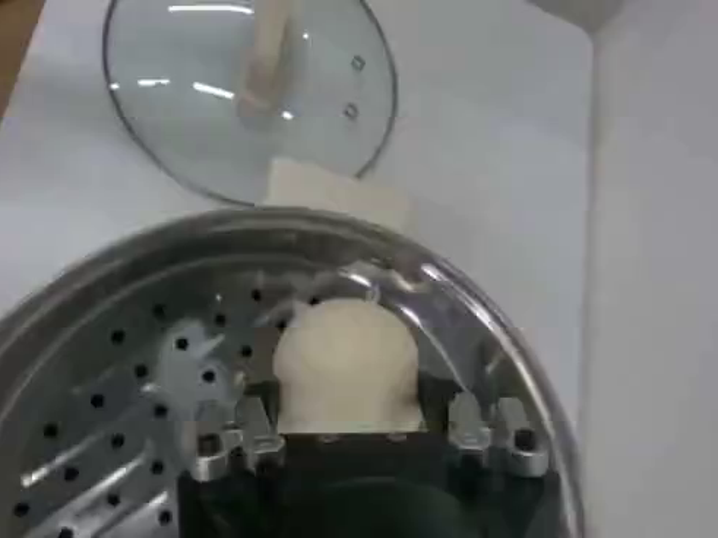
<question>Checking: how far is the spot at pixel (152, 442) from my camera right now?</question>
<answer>23.6 cm</answer>
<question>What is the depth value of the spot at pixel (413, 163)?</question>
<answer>50.3 cm</answer>
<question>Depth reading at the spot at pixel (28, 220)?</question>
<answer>36.8 cm</answer>
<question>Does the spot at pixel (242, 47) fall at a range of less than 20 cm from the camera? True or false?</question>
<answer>False</answer>
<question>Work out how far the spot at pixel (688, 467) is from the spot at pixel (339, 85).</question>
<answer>47.3 cm</answer>
